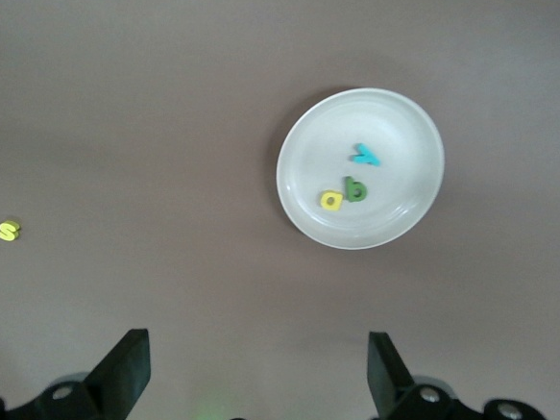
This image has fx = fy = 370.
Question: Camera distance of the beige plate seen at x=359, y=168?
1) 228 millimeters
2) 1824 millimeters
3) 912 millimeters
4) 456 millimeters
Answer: 4) 456 millimeters

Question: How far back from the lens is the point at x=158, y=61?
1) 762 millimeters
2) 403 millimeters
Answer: 2) 403 millimeters

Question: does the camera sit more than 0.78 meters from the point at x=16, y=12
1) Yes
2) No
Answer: 2) No

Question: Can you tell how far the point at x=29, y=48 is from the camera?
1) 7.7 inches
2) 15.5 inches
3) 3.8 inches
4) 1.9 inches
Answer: 2) 15.5 inches

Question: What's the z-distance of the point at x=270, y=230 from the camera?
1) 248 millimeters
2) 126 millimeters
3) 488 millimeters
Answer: 3) 488 millimeters

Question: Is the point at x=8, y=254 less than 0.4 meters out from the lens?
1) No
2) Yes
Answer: 1) No

